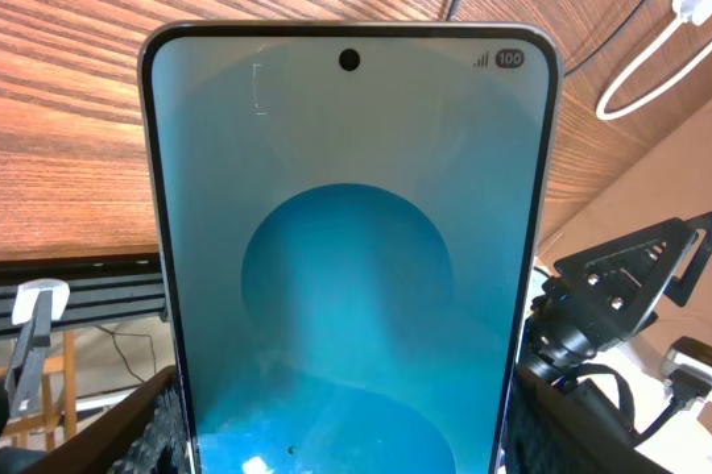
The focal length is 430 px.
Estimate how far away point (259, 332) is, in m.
0.09
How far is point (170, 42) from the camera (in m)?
0.07
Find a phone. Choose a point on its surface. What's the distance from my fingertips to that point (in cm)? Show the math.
Where the fingertips would meet: at (340, 389), depth ~ 9.5 cm
Phone: at (351, 137), depth ~ 7.7 cm
Ahead = object depth - fingertip depth = 7.7 - 9.5 = -1.8 cm
Right of the fingertips ~ 0.2 cm
Down from the fingertips ~ -5.2 cm
Total distance = sqrt(ahead**2 + right**2 + down**2) = sqrt((-1.8)**2 + 0.2**2 + (-5.2)**2) = 5.5 cm
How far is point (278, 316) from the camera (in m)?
0.09
